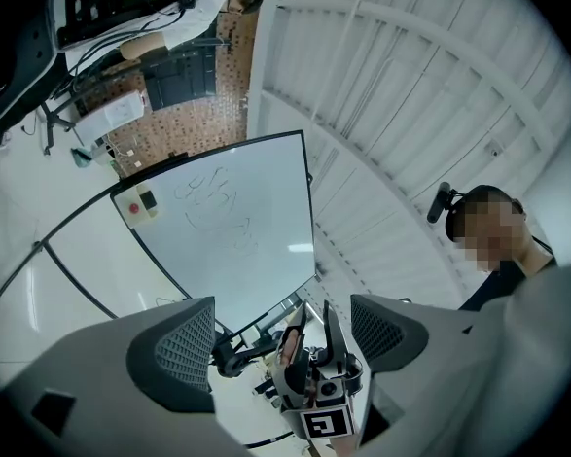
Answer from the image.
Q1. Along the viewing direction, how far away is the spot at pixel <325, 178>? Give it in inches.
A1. 89.0 inches.

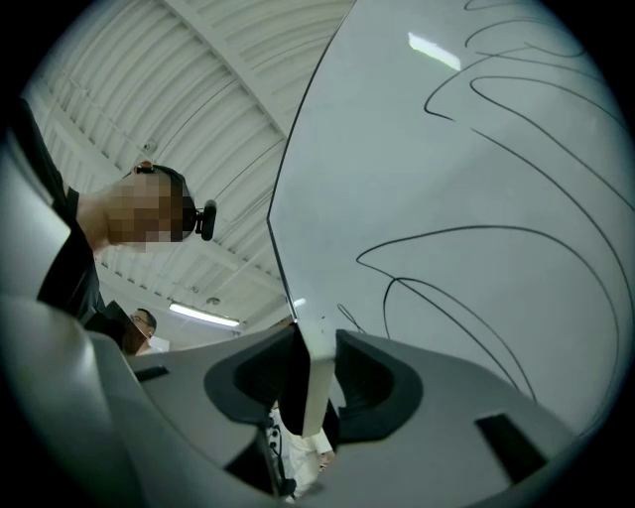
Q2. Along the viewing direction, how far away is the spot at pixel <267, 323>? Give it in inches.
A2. 115.1 inches.

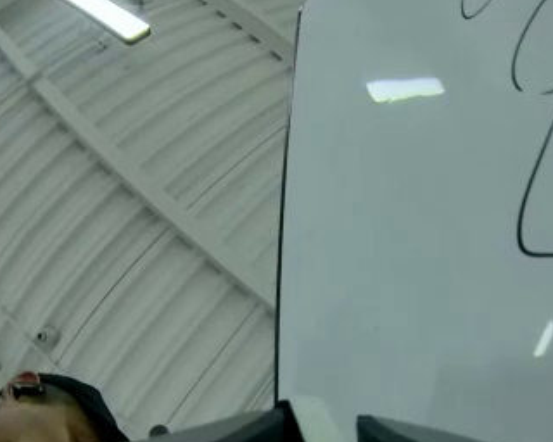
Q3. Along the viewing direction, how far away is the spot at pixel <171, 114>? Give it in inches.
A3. 73.6 inches.

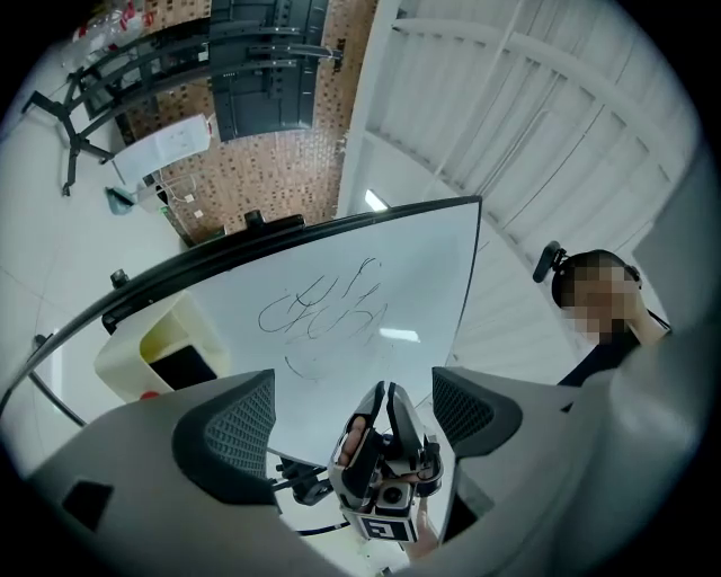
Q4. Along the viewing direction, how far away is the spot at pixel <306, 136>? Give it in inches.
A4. 63.3 inches.

